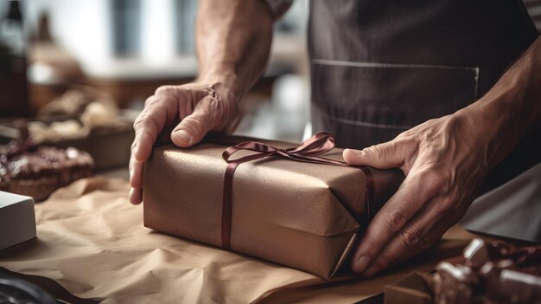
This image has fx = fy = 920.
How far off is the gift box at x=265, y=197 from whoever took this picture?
Around 32.8 in

